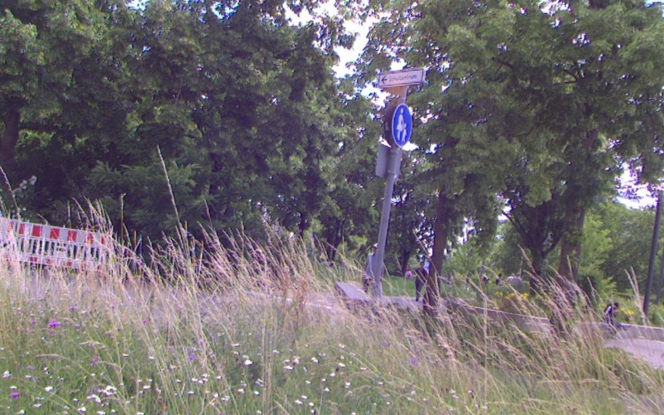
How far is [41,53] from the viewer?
1507 cm

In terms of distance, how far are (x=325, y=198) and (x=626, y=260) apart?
198 ft

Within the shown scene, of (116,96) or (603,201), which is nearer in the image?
(603,201)

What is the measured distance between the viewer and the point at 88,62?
17.4 metres

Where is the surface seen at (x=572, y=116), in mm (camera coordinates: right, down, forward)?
(4096, -1475, 11750)

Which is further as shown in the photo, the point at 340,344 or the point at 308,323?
the point at 340,344

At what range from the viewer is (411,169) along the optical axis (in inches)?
1932

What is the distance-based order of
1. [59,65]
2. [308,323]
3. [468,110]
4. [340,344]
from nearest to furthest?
[308,323] < [340,344] < [468,110] < [59,65]

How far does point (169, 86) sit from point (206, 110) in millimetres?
1717

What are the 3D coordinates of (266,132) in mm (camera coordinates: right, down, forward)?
(-1816, -1970, 18380)

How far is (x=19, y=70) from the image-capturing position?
14.9m

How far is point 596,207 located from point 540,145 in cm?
341

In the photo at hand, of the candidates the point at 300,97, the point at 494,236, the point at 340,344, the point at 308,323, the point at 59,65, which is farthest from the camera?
the point at 300,97

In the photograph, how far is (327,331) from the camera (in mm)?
5358

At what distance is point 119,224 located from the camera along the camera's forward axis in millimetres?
19710

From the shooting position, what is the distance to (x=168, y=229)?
636 inches

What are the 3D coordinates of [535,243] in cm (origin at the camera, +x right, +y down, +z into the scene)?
(865, 151, 2897)

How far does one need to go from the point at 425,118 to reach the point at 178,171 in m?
5.82

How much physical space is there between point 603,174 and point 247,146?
31.3ft

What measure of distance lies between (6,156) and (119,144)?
3456 millimetres

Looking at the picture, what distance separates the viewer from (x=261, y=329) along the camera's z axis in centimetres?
546

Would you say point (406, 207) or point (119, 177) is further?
point (406, 207)

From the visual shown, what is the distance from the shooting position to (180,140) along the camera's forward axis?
55.8ft
